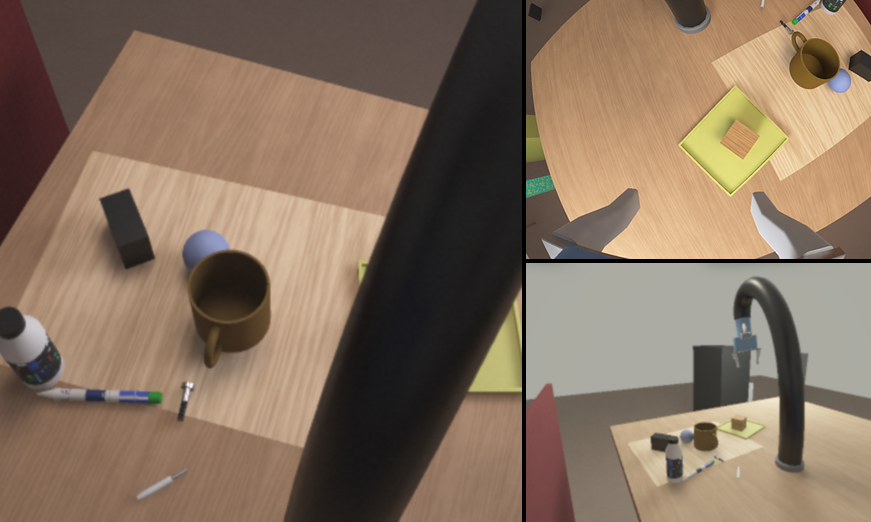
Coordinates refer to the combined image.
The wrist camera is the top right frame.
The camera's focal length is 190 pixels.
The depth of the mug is 36.5 cm.
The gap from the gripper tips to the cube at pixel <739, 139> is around 23.6 cm.
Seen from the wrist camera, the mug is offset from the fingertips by 25.7 cm to the right.
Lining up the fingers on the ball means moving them 28.8 cm to the right and 12.4 cm up.
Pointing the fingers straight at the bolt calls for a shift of 19.4 cm to the right and 25.6 cm up.
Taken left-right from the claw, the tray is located 3.6 cm to the right.
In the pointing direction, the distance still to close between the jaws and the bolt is 28.7 cm.
